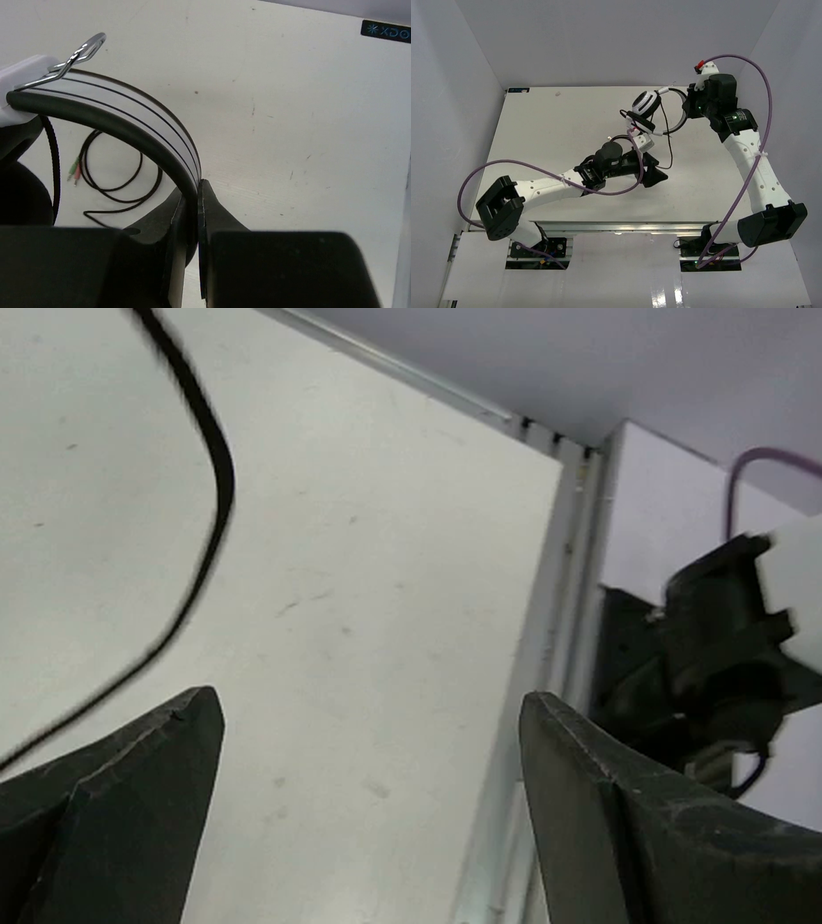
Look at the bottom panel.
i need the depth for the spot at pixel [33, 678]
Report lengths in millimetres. roughly 333 mm
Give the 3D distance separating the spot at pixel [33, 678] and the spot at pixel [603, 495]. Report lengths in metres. roughly 0.434 m
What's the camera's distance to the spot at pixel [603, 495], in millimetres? roughly 569 mm
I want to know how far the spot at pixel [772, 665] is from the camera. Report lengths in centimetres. roughly 31.1 cm
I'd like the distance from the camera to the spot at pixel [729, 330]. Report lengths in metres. roughly 0.532 m
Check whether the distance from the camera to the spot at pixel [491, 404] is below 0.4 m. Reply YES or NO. NO
